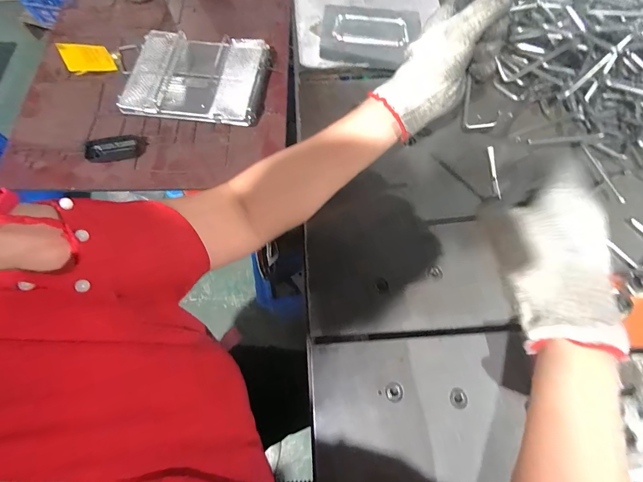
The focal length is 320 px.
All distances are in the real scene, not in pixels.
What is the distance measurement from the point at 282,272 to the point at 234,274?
12.15 inches

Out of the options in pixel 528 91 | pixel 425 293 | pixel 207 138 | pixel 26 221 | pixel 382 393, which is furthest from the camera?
pixel 207 138

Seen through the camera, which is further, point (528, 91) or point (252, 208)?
point (528, 91)

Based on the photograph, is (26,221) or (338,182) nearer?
(26,221)

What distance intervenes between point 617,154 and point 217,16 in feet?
3.148

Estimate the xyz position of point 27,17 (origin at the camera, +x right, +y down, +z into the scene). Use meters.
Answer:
(-1.559, -1.183, 1.718)

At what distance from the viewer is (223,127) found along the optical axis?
74.8cm

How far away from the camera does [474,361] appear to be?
33.6 centimetres

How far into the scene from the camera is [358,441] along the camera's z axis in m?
0.311

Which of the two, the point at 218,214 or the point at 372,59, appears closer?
the point at 218,214

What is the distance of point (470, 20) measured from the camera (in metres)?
0.286

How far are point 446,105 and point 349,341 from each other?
0.265 meters

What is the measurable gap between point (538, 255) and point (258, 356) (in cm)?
54.7

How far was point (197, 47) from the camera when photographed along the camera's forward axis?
80.5 cm

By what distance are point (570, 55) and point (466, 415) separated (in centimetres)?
51.5

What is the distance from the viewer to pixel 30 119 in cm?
75.7

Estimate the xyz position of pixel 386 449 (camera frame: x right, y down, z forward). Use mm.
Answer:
(61, 197, 307)

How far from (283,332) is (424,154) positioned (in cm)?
95.2

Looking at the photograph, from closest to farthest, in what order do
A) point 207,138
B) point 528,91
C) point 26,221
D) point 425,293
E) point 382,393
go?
point 26,221
point 382,393
point 425,293
point 528,91
point 207,138

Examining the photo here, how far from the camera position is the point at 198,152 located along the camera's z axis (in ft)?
2.421

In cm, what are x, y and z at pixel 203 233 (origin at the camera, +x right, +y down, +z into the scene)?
(-12.7, -0.8, 34.6)

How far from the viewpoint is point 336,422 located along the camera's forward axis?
1.044 ft

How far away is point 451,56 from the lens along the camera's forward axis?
29.4 cm
